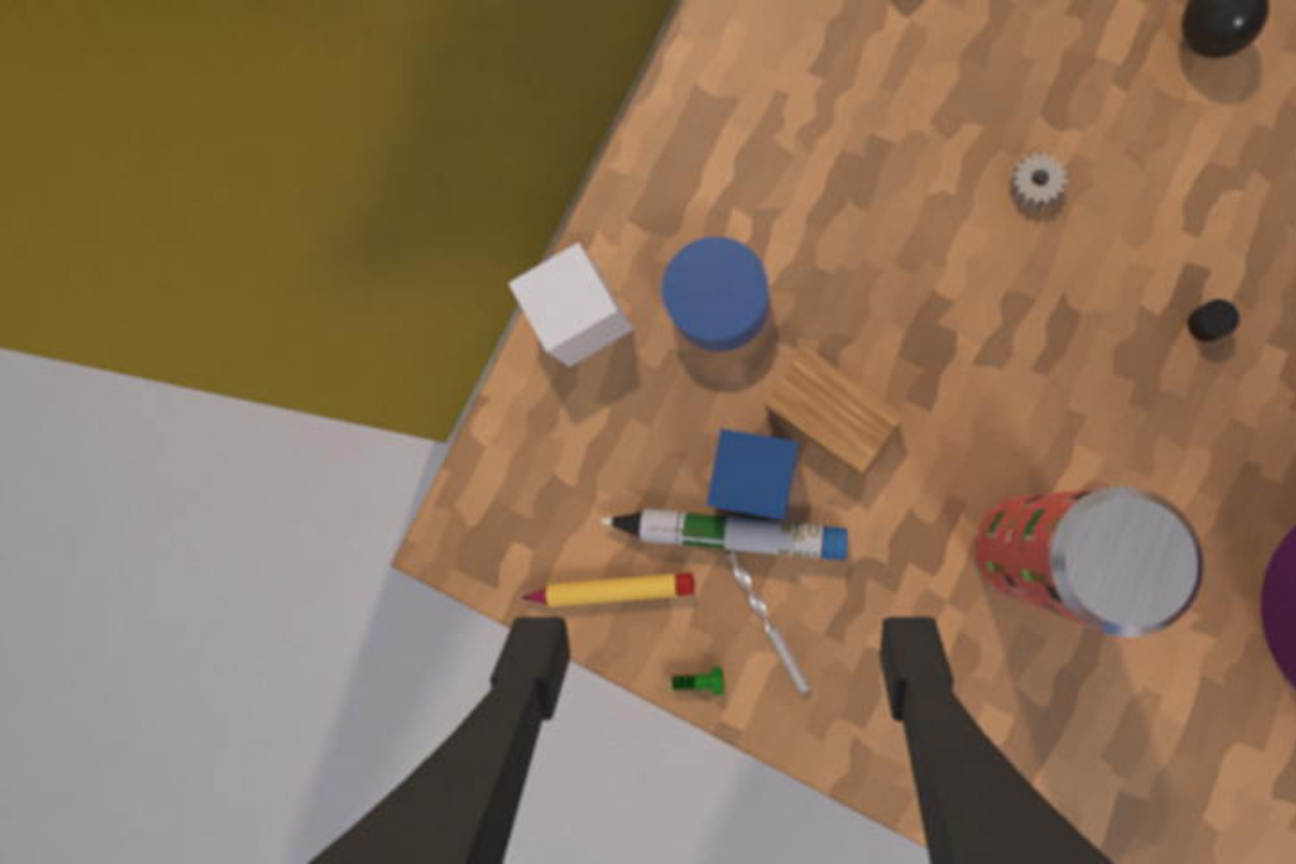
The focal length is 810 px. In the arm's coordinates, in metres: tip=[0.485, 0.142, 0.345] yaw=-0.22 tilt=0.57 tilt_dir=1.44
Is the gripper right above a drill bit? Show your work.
Drill bit: pixel (771, 629)
Going straight down, the gripper lands at: (771, 563)
Error right in the picture ≈ -0.001 m
Error up in the picture ≈ -0.033 m
Picture right, in the arm's axes = (cos(yaw), sin(yaw)) = (cos(-0.22), sin(-0.22)) = (0.976, -0.218)
Picture up, in the arm's axes = (-sin(yaw), cos(yaw)) = (0.218, 0.976)
Move = error right · picture right + error up · picture up = -0.001 · (0.976, -0.218) + (-0.033) · (0.218, 0.976) = (-0.008, -0.032) m
Target = tip + move = (0.485, 0.142) + (-0.008, -0.032) = (0.477, 0.110) m
Distance to move = √((-0.008)² + (-0.032)²) = 0.033 m
Lined up (within 0.02 m)? 0.033 ≥ 0.02, so no
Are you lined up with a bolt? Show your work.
Bolt: pixel (701, 681)
Going straight down, the gripper lands at: (771, 563)
Error right in the picture ≈ -0.036 m
Error up in the picture ≈ -0.058 m
Picture right, in the arm's axes = (cos(yaw), sin(yaw)) = (cos(-0.22), sin(-0.22)) = (0.976, -0.218)
Picture up, in the arm's axes = (-sin(yaw), cos(yaw)) = (0.218, 0.976)
Move = error right · picture right + error up · picture up = -0.036 · (0.976, -0.218) + (-0.058) · (0.218, 0.976) = (-0.048, -0.049) m
Target = tip + move = (0.485, 0.142) + (-0.048, -0.049) = (0.437, 0.093) m
Distance to move = √((-0.048)² + (-0.049)²) = 0.069 m
Lined up (within 0.02 m)? 0.069 ≥ 0.02, so no
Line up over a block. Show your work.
Block: pixel (832, 411)
Going straight down, the gripper lands at: (771, 563)
Error right in the picture ≈ 0.031 m
Error up in the picture ≈ 0.077 m
Picture right, in the arm's axes = (cos(yaw), sin(yaw)) = (cos(-0.22), sin(-0.22)) = (0.976, -0.218)
Picture up, in the arm's axes = (-sin(yaw), cos(yaw)) = (0.218, 0.976)
Move = error right · picture right + error up · picture up = 0.031 · (0.976, -0.218) + 0.077 · (0.218, 0.976) = (0.047, 0.068) m
Target = tip + move = (0.485, 0.142) + (0.047, 0.068) = (0.532, 0.210) m
Distance to move = √(0.047² + 0.068²) = 0.083 m
Already lined up (within 0.02 m)? 0.083 ≥ 0.02, so no
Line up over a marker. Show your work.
Marker: pixel (735, 533)
Going straight down, the gripper lands at: (771, 563)
Error right in the picture ≈ -0.018 m
Error up in the picture ≈ 0.015 m
Picture right, in the arm's axes = (cos(yaw), sin(yaw)) = (cos(-0.22), sin(-0.22)) = (0.976, -0.218)
Picture up, in the arm's axes = (-sin(yaw), cos(yaw)) = (0.218, 0.976)
Move = error right · picture right + error up · picture up = -0.018 · (0.976, -0.218) + 0.015 · (0.218, 0.976) = (-0.014, 0.019) m
Target = tip + move = (0.485, 0.142) + (-0.014, 0.019) = (0.471, 0.161) m
Distance to move = √((-0.014)² + 0.019²) = 0.024 m
Already lined up (within 0.02 m)? 0.024 ≥ 0.02, so no
